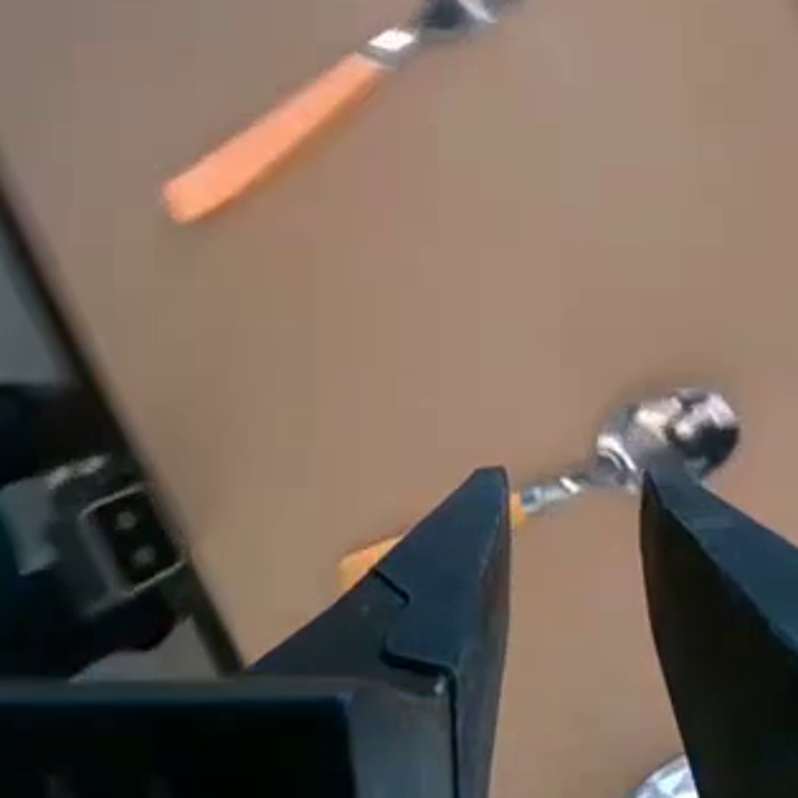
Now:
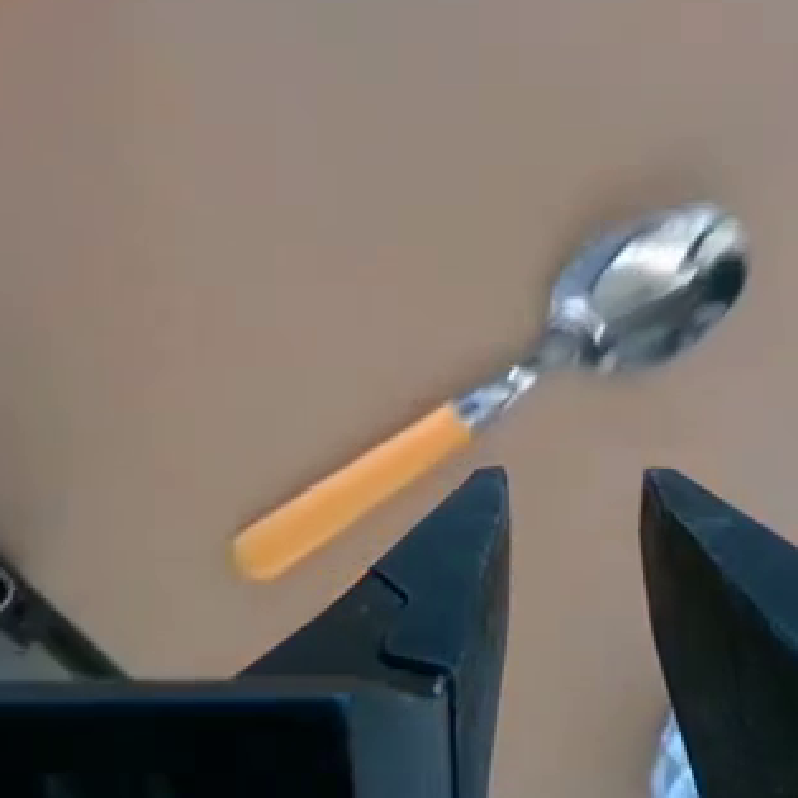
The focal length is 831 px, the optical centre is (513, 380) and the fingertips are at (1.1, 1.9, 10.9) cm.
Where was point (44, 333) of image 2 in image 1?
[257, 385]
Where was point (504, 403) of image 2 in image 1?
[555, 501]
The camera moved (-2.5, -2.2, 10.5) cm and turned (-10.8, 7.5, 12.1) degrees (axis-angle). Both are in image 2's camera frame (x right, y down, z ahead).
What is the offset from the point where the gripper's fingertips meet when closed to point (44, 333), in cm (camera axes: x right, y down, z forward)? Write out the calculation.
In image 1: (257, 385)
Lens distortion: small
With the camera's turn undone = (257, 385) rotated by (10.8, -7.5, -12.1) degrees = (119, 293)
Shift in x = 119 − 44 = 75 px
Pixels from centre = 119 − 513 = -394 px
Depth = (focal length × move right − pixels from centre × move ahead) ÷ shift = (831 × (-2.5) − (-394) × 10.5) ÷ 75 = (-2077.5 − (-4137)) ÷ 75 = 2059.5 ÷ 75 = 27.5 cm
Right of the camera ≈ -15.7 cm
Down from the camera ≈ -1.6 cm
Offset = (right, down, depth) − fingertips = (-15.7, -1.6, 27.5) − (1.1, 1.9, 10.9) = (-16.8, -3.5, 16.6) cm
If I closed now, would that point be between the fingertips? no
